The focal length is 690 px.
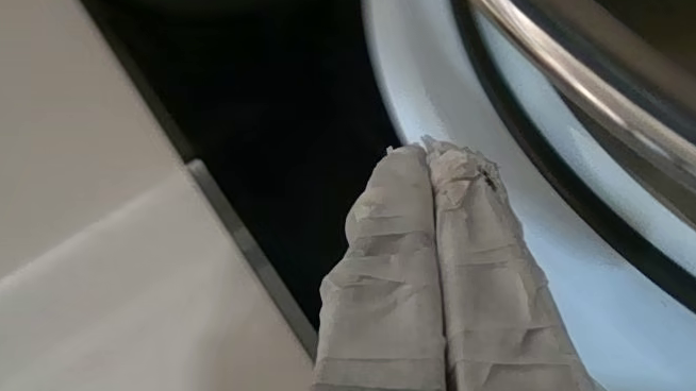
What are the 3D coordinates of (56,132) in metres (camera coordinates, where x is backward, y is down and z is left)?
(-0.336, -0.031, 0.141)

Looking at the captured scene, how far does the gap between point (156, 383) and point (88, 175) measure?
110 mm

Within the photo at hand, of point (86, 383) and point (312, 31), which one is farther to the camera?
point (312, 31)

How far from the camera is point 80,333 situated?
0.28 meters

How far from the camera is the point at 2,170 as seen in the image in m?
0.33

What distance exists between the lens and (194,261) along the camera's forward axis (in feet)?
0.93

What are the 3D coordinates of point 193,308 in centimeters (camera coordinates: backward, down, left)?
(-27.2, 4.5, 6.1)

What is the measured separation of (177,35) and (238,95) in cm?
6.0

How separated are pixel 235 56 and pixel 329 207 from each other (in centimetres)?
10.7

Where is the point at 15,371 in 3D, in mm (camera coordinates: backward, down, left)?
(-271, 69, 130)

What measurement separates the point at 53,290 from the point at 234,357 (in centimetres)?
8.7

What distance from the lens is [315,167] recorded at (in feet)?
1.00

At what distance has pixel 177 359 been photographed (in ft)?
0.85

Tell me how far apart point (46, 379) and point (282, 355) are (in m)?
0.09

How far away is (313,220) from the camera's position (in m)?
0.29

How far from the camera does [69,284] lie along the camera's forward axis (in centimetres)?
28.8

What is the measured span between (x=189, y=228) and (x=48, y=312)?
2.57 inches

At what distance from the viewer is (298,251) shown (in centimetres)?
28.2

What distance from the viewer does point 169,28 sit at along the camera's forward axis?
0.37m
